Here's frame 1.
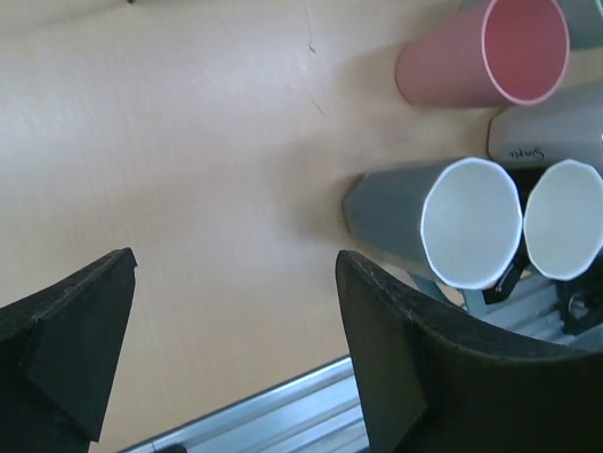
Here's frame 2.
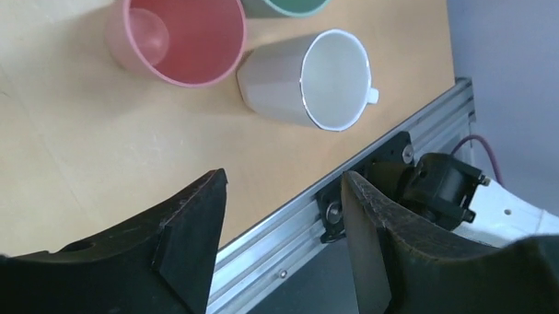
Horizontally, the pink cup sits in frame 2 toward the left.
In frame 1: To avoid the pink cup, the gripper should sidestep left.
